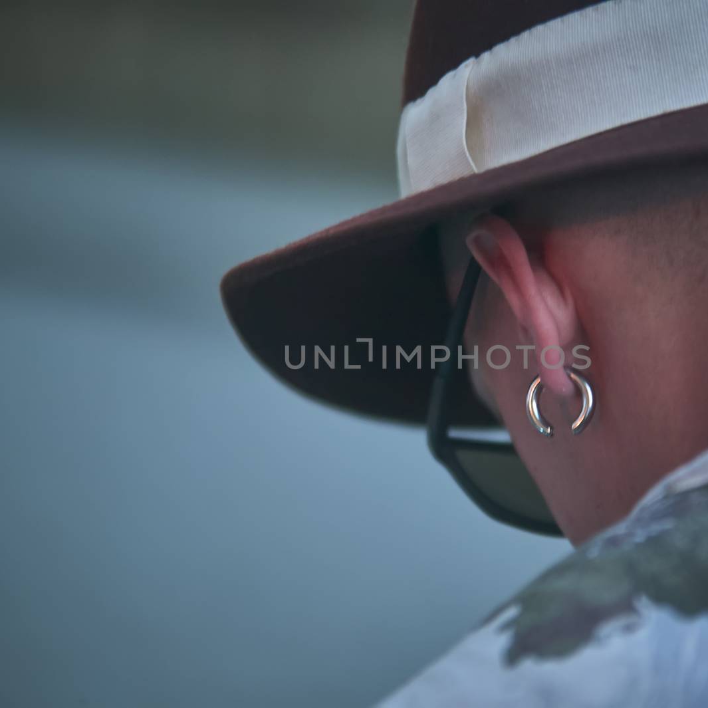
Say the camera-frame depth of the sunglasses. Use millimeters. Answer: ~376 mm
